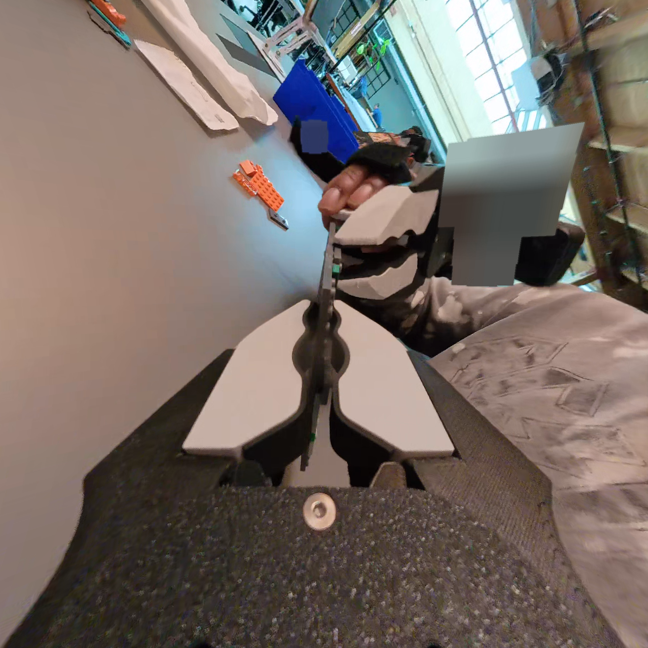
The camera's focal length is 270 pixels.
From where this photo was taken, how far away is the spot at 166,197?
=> 222 millimeters
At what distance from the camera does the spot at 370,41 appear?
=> 4746 millimeters
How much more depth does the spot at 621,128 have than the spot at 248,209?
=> 3175 millimeters
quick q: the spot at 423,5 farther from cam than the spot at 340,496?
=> Yes
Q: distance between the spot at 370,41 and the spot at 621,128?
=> 4065 millimeters
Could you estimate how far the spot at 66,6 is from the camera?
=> 230 millimeters
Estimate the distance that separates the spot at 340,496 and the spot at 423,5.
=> 6986 millimeters
